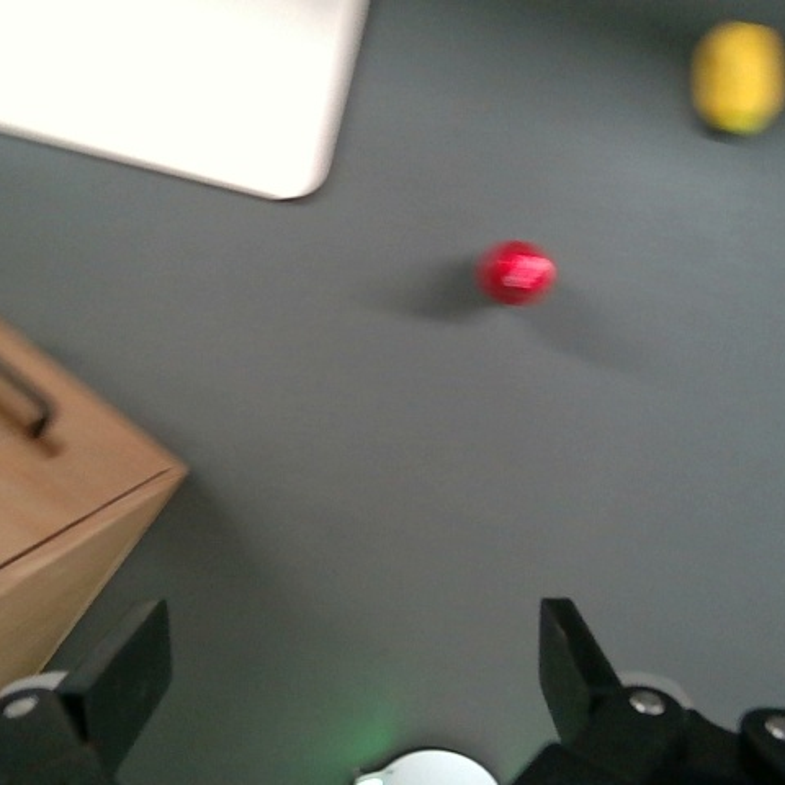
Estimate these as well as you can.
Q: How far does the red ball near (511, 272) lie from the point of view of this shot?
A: 18.8 inches.
